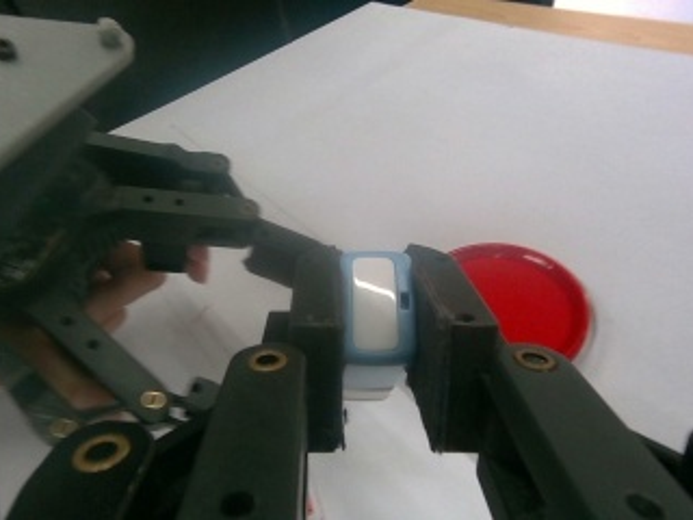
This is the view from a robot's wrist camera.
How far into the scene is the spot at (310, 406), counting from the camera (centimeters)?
7.7 centimeters.
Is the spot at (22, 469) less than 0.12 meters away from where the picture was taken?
No.
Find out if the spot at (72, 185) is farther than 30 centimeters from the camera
No.
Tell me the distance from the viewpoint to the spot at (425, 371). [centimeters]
8.3 centimeters.
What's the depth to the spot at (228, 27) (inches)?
44.4 inches.
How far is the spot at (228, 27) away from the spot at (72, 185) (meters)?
1.140 meters.
